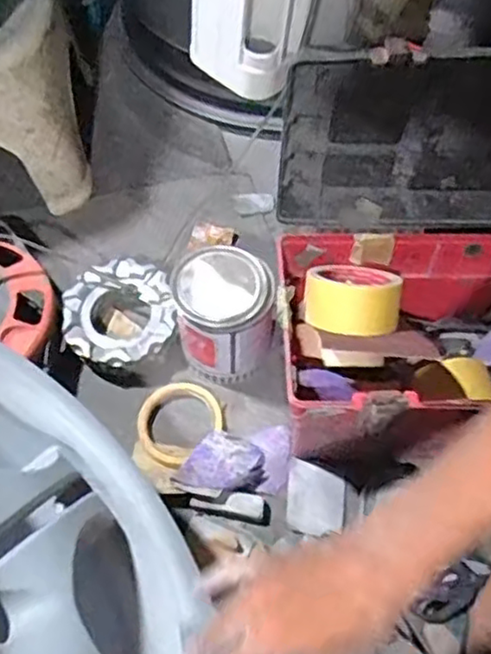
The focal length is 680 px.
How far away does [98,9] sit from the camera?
1.000 meters

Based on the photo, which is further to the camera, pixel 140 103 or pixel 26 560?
pixel 140 103

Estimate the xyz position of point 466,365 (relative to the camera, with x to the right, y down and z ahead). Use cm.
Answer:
(22.6, 4.0, 71.0)

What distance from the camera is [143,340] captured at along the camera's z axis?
2.466 feet

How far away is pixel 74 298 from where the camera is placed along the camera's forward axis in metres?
0.776

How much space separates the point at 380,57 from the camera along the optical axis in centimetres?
53.6

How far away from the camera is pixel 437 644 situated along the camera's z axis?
0.607 m

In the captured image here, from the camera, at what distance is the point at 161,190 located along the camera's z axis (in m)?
0.907

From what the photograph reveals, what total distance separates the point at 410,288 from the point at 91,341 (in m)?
0.355

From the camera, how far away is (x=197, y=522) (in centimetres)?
69.6

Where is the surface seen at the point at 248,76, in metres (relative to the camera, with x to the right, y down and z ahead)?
(0.002, -0.212, 0.574)

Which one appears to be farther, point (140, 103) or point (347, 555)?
point (140, 103)

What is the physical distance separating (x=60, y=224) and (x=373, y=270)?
1.330 ft

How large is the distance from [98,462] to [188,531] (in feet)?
0.532

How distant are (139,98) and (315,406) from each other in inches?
22.43

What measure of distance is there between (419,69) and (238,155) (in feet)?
1.404

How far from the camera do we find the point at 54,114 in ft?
2.583

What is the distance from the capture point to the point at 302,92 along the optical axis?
0.584 meters

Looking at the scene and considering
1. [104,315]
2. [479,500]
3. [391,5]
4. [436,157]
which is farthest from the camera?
[104,315]

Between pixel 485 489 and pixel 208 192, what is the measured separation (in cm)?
59.9

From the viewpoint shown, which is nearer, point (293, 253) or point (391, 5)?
point (391, 5)

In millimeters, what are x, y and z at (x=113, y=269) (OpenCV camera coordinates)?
(-154, -67, 791)

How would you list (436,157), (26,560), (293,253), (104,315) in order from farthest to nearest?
1. (104,315)
2. (293,253)
3. (436,157)
4. (26,560)
